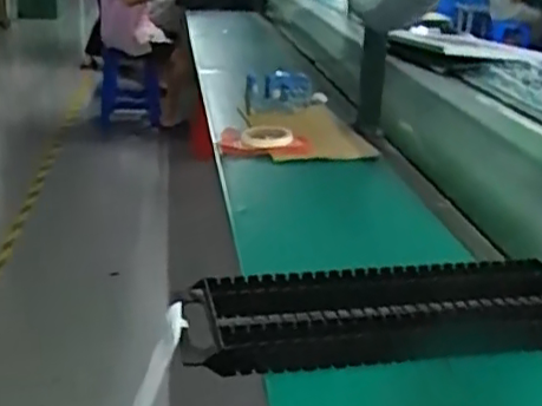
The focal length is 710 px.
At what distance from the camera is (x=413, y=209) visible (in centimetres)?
116.1

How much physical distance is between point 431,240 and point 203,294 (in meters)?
0.52

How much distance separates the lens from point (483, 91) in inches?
74.76

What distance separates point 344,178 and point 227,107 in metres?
1.09

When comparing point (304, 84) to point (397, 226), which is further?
point (304, 84)

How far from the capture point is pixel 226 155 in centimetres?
125.6

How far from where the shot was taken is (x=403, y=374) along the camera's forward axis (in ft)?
2.23

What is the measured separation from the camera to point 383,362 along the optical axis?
67.5 centimetres

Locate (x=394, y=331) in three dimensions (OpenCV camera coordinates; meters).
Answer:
(0.120, 0.124, 0.687)

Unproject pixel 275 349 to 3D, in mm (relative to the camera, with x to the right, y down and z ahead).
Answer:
(4, 135, 652)

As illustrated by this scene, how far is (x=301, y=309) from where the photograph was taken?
2.410 ft

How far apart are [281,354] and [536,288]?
0.33 metres

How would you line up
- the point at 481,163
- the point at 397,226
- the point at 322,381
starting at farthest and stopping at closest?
1. the point at 481,163
2. the point at 397,226
3. the point at 322,381

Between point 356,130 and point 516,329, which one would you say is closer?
point 516,329

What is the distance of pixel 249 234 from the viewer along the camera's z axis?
1.08m

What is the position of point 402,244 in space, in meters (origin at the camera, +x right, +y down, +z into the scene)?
(0.211, 0.067, 1.144)

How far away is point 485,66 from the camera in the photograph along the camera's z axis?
2.21 meters

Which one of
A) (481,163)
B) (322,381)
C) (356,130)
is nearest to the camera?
(322,381)

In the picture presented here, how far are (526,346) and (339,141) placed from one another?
86.4 cm

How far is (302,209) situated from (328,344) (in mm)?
505

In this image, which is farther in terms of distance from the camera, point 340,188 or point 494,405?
point 340,188

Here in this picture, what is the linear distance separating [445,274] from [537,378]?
0.512 ft

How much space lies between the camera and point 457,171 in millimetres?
1843
